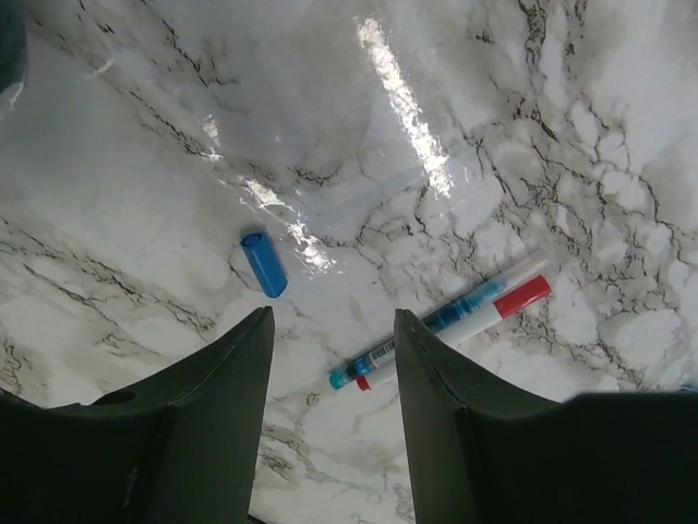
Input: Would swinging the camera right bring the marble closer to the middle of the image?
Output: No
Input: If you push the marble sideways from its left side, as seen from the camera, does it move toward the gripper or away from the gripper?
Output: Toward the gripper
